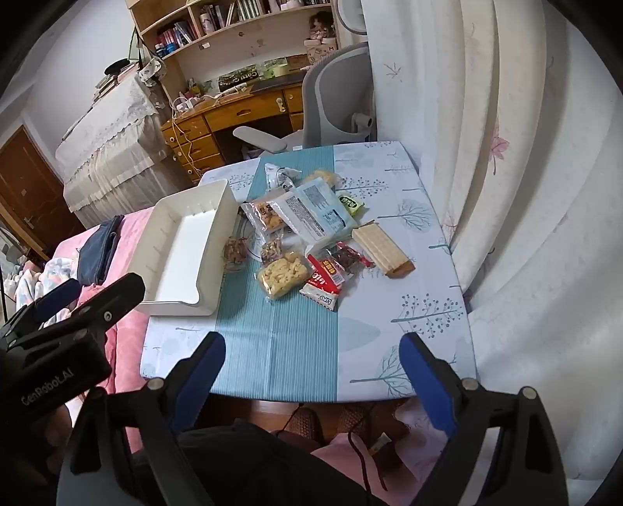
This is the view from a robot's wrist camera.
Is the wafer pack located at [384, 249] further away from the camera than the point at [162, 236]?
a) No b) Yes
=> a)
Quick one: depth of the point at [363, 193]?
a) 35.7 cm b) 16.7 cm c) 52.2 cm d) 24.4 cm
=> c)
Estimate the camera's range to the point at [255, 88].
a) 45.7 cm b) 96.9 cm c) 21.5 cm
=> b)
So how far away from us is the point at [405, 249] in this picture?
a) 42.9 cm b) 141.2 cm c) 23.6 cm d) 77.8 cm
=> a)
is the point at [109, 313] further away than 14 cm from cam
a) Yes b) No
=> b)
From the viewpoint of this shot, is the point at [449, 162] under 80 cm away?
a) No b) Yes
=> b)
